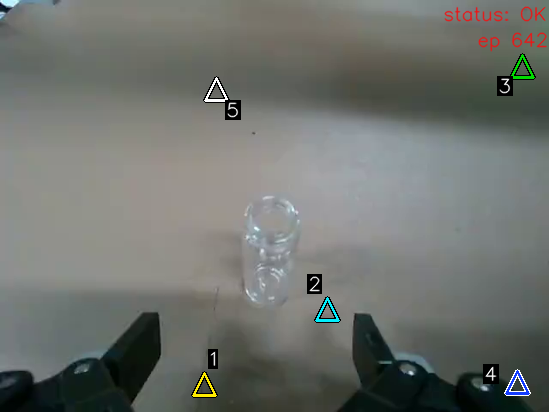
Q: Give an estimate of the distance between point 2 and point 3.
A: It comes to 36.1 cm.
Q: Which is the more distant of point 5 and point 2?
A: Looks like point 5.
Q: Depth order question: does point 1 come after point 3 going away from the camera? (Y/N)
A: N
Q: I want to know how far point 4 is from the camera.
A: Close to 17.4 cm.
